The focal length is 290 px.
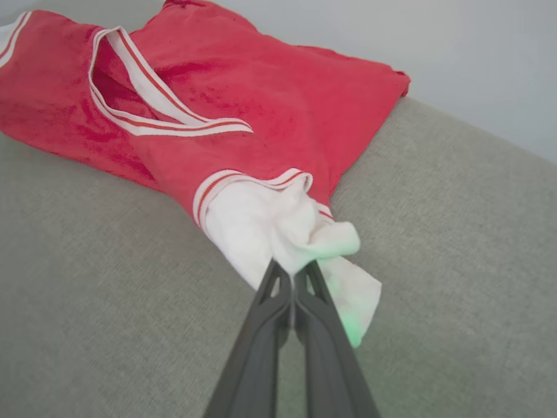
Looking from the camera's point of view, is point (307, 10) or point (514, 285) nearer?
point (514, 285)

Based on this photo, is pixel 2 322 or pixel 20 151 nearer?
pixel 2 322

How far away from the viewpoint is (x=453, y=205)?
23.9cm

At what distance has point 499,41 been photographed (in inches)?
14.01

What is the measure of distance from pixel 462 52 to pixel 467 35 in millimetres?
23

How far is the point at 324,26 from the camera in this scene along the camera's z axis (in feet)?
1.541

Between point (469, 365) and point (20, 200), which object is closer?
point (469, 365)

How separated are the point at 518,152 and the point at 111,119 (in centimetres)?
38.4

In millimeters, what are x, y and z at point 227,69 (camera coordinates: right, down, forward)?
(-52, -142, 299)

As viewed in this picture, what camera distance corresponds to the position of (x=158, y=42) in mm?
321

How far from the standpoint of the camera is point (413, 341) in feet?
0.599

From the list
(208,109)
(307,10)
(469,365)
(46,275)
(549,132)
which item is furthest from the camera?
(307,10)

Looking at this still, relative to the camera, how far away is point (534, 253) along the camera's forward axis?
0.715 feet

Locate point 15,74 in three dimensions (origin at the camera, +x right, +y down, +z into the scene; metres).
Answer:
(-0.211, -0.108, 0.230)

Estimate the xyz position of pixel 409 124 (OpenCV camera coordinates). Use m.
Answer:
(0.135, -0.087, 0.296)

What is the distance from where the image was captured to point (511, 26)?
1.111 feet

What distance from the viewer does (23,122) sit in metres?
0.243

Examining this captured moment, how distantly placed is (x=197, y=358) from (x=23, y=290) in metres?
0.142

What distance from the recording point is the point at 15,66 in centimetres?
23.0

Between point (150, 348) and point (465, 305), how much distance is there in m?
0.209

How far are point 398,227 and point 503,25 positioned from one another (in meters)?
0.326

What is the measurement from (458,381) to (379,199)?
133 millimetres

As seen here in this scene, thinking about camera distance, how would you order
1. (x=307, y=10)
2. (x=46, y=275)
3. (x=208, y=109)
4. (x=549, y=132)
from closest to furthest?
1. (x=46, y=275)
2. (x=208, y=109)
3. (x=549, y=132)
4. (x=307, y=10)
